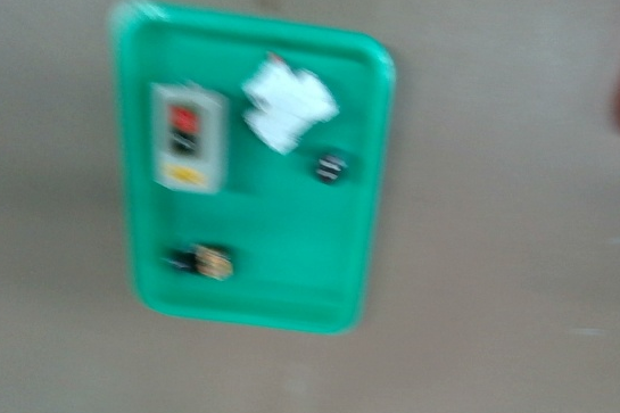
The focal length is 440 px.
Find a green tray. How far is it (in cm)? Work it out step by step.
Pixel: (295, 231)
Opposite edges: (216, 319), (257, 18)
Size in pixels = √((257 − 216)² + (319 − 18)²) = 304 px
Actual size ≈ 33.2 cm
Depth = focal length × actual size ÷ size in pixels = 440 × 33.2 ÷ 304 = 48.1 cm
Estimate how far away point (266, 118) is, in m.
0.431
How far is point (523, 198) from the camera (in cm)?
49.7
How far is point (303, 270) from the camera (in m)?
0.539
